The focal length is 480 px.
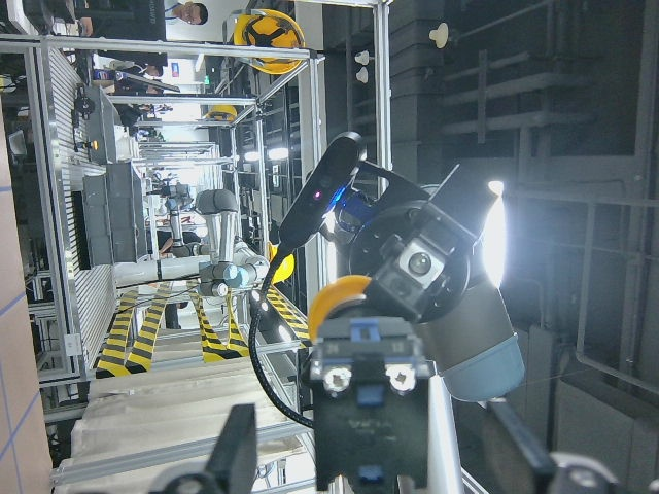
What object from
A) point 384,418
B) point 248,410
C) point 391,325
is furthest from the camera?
point 391,325

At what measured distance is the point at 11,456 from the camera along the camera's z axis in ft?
3.02

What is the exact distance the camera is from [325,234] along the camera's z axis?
0.36 metres

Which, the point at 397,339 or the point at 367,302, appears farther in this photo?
the point at 367,302

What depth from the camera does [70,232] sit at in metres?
1.72

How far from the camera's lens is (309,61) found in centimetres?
192.4

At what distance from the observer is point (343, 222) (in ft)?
1.12

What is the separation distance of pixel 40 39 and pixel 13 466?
1.29m

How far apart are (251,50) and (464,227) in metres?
1.71

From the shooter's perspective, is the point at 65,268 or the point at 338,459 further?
the point at 65,268

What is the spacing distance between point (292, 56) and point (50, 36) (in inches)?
31.91

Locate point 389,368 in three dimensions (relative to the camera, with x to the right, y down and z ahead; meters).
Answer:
(0.021, 0.048, 0.192)

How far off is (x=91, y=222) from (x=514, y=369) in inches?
69.54

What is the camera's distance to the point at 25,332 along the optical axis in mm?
1067

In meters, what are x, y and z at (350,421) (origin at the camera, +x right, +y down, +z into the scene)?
(0.005, 0.069, 0.191)

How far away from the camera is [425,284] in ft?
0.78

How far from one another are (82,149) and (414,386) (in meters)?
2.19

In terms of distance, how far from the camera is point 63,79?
5.888 ft

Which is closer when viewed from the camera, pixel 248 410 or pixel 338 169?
pixel 248 410

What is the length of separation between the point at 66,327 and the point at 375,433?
178.5 centimetres

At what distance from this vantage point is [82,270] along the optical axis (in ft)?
6.02

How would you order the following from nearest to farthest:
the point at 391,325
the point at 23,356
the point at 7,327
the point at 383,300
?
the point at 391,325, the point at 383,300, the point at 7,327, the point at 23,356

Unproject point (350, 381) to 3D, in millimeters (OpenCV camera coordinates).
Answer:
(5, 53, 191)
